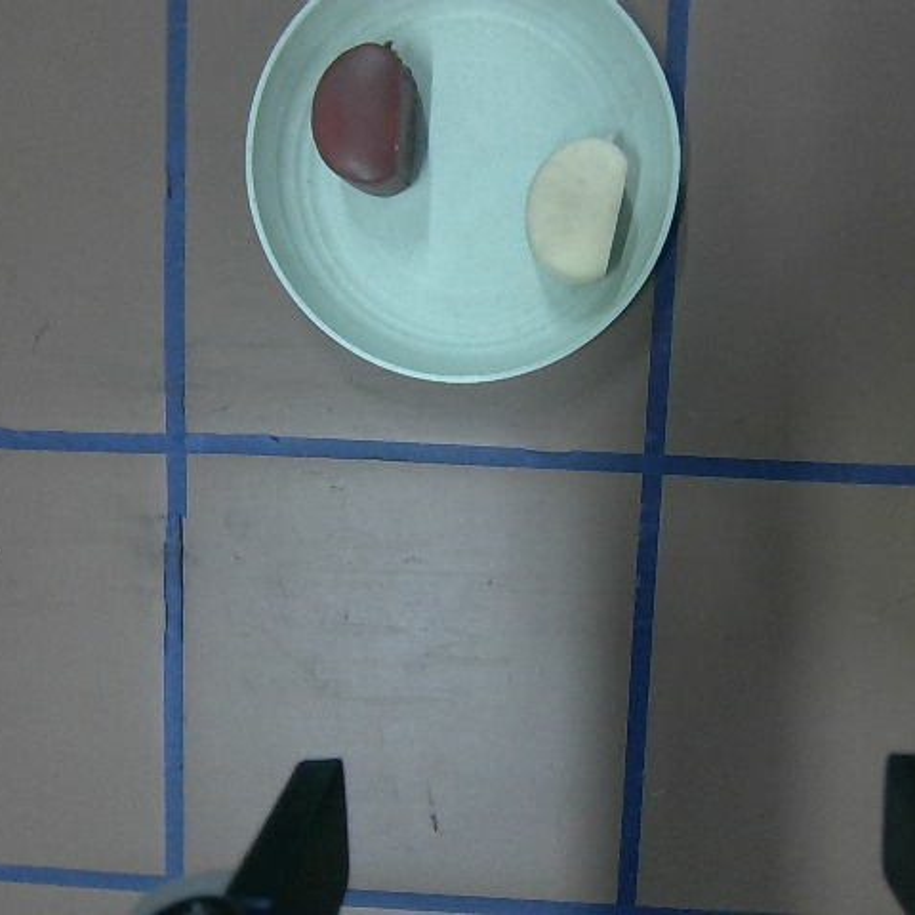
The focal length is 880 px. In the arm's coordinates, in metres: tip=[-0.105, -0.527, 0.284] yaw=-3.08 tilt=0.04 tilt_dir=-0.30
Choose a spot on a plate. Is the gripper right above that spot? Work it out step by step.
Plate: at (424, 281)
Going straight down, the gripper lands at: (588, 523)
Gap right in the image: about -0.080 m
Gap up in the image: about 0.121 m
Image right, in the arm's axes = (cos(yaw), sin(yaw)) = (cos(-3.08), sin(-3.08)) = (-0.998, -0.062)
Image up, in the arm's axes = (-sin(yaw), cos(yaw)) = (0.062, -0.998)
Move = gap right * image right + gap up * image up = -0.080 * (-0.998, -0.062) + 0.121 * (0.062, -0.998) = (0.087, -0.116) m
Target = tip + move = (-0.105, -0.527) + (0.087, -0.116) = (-0.018, -0.643) m
Distance to move = sqrt(0.087^2 + (-0.116)^2) = 0.145 m
Lined up (within 0.02 m)? 0.145 >= 0.02, so no
